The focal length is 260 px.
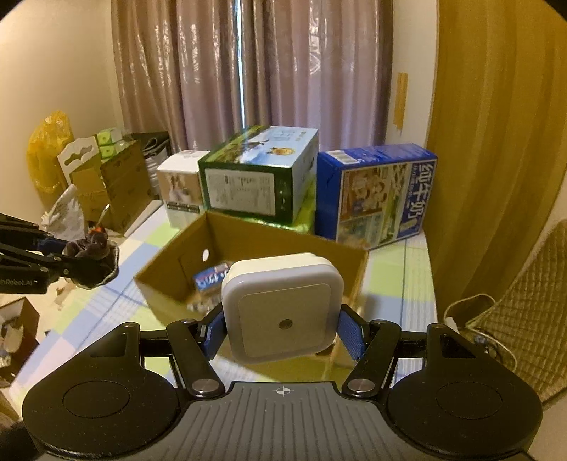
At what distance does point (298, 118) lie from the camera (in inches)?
54.64

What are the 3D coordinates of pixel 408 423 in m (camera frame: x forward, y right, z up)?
(0.041, 0.026, -0.037)

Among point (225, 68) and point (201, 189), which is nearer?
point (201, 189)

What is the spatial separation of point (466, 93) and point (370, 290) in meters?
0.527

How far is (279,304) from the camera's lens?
108 mm

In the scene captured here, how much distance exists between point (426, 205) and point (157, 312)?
2.152ft

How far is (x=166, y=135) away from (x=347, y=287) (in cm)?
159.5

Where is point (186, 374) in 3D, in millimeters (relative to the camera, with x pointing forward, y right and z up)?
(61, -26, -34)

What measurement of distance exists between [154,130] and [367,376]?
2069 millimetres

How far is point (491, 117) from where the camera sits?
446 mm

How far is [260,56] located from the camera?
3.830 ft

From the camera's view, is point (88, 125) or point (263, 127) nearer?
point (263, 127)

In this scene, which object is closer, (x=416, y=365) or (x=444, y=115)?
(x=416, y=365)

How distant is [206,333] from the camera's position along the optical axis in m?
0.097

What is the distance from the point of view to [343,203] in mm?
499

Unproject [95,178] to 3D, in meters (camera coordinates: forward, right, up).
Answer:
(1.026, -0.924, 0.328)

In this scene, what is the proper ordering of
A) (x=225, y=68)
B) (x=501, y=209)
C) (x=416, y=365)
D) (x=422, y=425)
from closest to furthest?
(x=422, y=425) < (x=416, y=365) < (x=501, y=209) < (x=225, y=68)

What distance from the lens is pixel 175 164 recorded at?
0.601 m

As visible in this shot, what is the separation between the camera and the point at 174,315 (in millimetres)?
384

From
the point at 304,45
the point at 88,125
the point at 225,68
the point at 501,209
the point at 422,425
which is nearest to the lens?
the point at 422,425

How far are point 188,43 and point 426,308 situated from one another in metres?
1.738

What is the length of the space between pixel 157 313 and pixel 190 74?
1.494 metres

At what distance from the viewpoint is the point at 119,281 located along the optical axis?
554 millimetres
